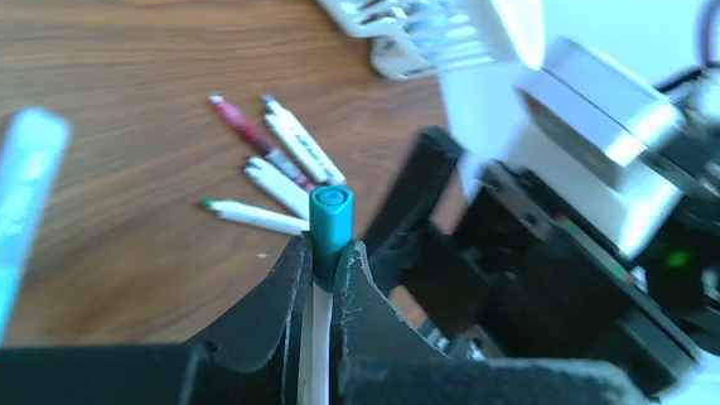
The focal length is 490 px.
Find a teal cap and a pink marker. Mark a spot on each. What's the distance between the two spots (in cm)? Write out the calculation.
Teal cap: pixel (330, 202), depth: about 13.8 cm
Pink marker: pixel (230, 114), depth: about 33.8 cm
Gap in the image plane: about 9.2 cm
Depth gap = 33.8 - 13.8 = 20.0 cm
Total distance = sqrt(gap in the image plane^2 + depth gap^2) = sqrt(9.2^2 + 20.0^2) = 22.0 cm
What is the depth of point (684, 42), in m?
0.613
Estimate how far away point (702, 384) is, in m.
0.621
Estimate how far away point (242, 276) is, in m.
0.334
